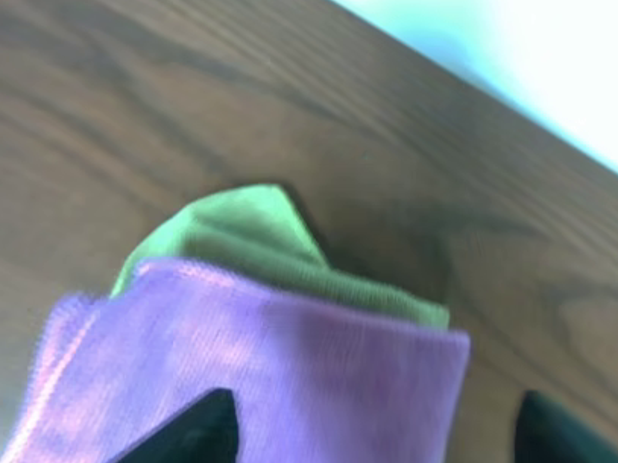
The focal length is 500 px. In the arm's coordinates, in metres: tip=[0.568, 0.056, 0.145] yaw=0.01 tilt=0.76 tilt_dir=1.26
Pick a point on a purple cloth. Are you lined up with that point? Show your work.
Purple cloth: pixel (342, 377)
Going straight down, the gripper lands at: (291, 390)
Offset right in the picture ≈ 0.019 m
Offset up in the picture ≈ 0.006 m
Picture right, in the arm's axes = (cos(yaw), sin(yaw)) = (cos(0.01), sin(0.01)) = (1.000, 0.010)
Picture up, in the arm's axes = (-sin(yaw), cos(yaw)) = (-0.010, 1.000)
Move = offset right * picture right + offset up * picture up = 0.019 * (1.000, 0.010) + 0.006 * (-0.010, 1.000) = (0.019, 0.006) m
Goal = tip + move = (0.568, 0.056) + (0.019, 0.006) = (0.587, 0.062) m
Length of the move = sqrt(0.019^2 + 0.006^2) = 0.01992 m
Lined up (within 0.02 m)? 0.01992 < 0.02, so yes
